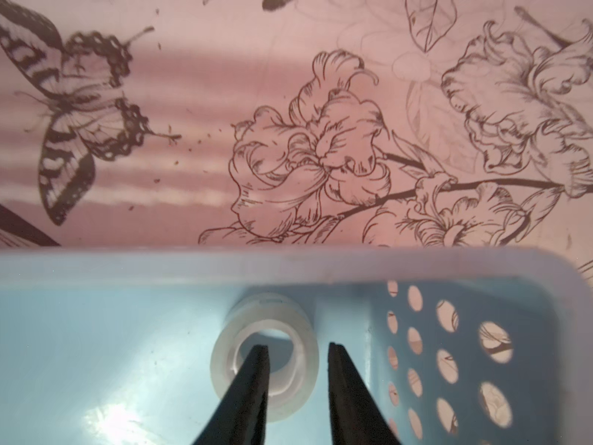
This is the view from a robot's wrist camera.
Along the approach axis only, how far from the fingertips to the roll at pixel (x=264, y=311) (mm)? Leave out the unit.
19
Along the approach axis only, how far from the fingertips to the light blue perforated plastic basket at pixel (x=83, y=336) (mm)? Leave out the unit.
17
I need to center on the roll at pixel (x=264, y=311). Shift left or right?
left
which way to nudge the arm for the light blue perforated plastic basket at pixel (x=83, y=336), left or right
left
